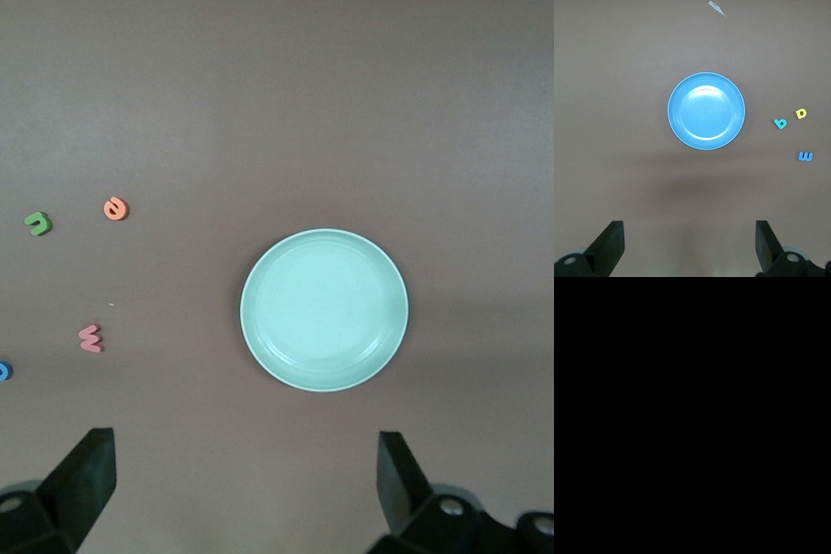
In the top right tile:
The breadth of the empty blue plate located at [706, 111] is about 20 cm.
The empty blue plate located at [706, 111] lies at roughly 59 cm from the camera.
